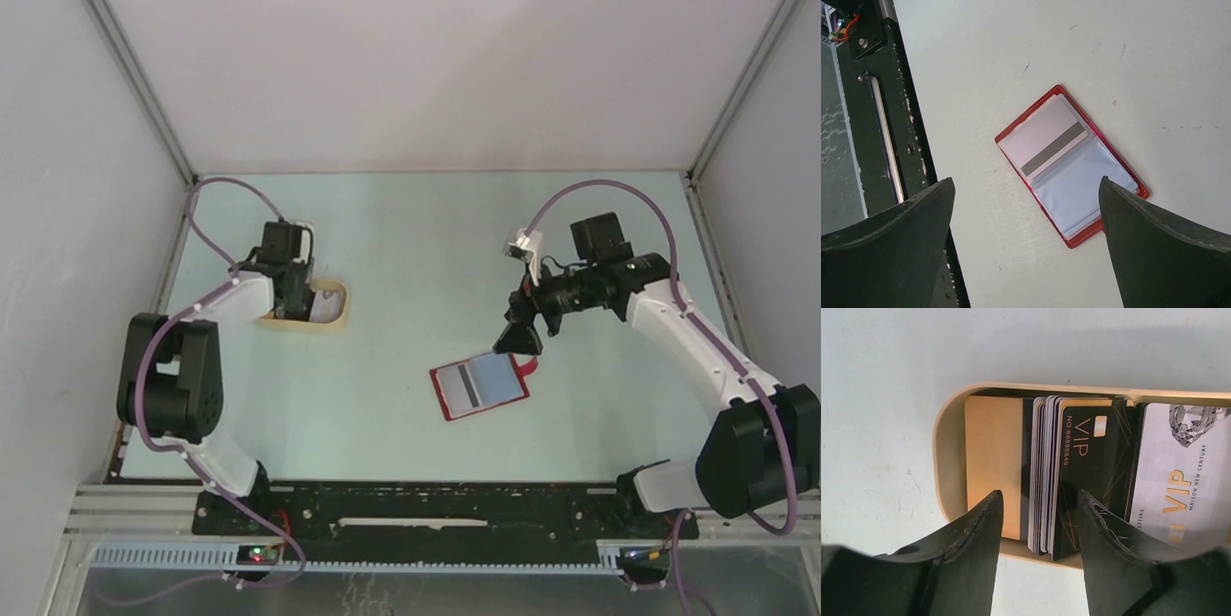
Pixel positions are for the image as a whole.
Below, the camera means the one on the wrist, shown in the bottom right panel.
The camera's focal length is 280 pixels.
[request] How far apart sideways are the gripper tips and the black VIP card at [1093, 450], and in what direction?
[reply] Right 2.9 centimetres
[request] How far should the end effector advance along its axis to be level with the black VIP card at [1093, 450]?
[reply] 1.7 centimetres
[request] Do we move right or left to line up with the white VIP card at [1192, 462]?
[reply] Right
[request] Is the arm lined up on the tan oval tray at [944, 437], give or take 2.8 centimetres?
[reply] Nope
